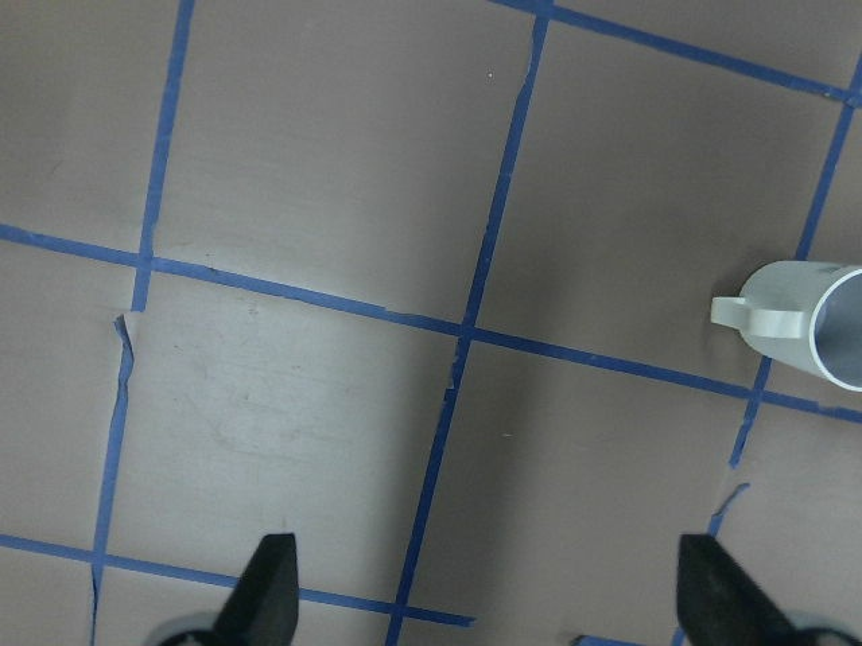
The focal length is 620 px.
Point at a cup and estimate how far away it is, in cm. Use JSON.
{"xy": [798, 308], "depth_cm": 40.2}
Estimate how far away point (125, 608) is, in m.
0.500
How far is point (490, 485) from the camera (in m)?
0.493
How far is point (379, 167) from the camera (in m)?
0.449
